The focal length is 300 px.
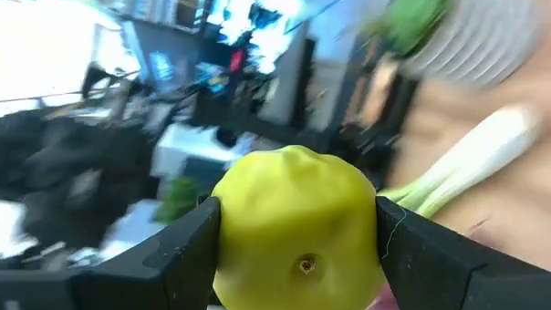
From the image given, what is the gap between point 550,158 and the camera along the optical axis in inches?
12.41

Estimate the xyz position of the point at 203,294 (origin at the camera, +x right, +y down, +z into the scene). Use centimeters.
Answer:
(-2.0, 3.9, 8.2)

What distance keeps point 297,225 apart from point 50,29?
13.386 feet

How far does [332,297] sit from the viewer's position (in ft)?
0.31

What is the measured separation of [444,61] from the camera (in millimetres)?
370

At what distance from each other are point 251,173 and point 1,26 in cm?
379.1

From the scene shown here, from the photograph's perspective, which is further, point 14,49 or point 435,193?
point 14,49

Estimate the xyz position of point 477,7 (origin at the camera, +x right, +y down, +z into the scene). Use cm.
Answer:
(22.9, -16.7, 33.6)

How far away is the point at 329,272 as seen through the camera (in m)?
0.09

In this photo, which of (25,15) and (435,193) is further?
(25,15)

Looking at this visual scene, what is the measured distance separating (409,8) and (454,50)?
0.07m

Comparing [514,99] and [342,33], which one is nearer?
[514,99]

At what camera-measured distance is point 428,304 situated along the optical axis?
0.07 meters

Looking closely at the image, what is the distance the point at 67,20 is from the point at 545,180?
4283mm

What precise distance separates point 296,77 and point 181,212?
2.294 ft

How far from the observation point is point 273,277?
9.1 centimetres

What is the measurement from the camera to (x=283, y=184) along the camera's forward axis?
0.314 ft

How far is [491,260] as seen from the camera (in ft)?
0.20

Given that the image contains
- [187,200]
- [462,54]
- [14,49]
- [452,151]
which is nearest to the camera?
[462,54]

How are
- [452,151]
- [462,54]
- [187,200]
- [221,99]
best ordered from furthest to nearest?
1. [187,200]
2. [221,99]
3. [452,151]
4. [462,54]

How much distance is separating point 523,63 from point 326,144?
0.971 feet

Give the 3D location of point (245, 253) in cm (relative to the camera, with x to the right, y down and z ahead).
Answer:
(-0.9, 3.0, 9.0)

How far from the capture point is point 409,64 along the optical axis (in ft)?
1.28
